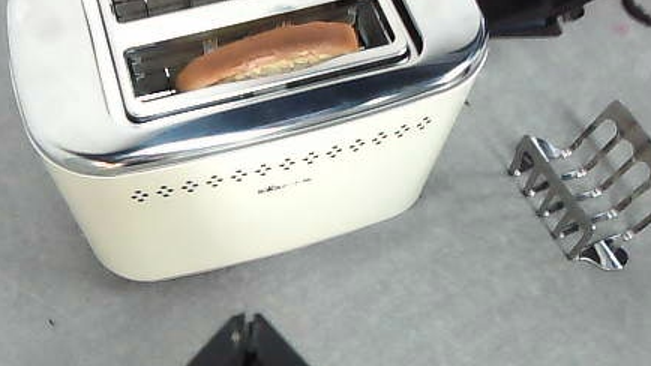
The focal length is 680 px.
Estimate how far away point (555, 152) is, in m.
0.527
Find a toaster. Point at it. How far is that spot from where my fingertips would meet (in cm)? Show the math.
Where the fingertips would meet: pixel (246, 336), depth ≈ 13.3 cm
Toaster: pixel (224, 174), depth ≈ 35.1 cm
Forward = object depth − fingertip depth = 35.1 − 13.3 = 21.8 cm
Right of the fingertips ≈ -1.2 cm
Down from the fingertips ≈ -3.9 cm
Straight-line distance = √(forward² + right² + down²) = √(21.8² + (-1.2)² + (-3.9)²) = 22.2 cm
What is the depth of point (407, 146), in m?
0.386
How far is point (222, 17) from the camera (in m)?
0.362
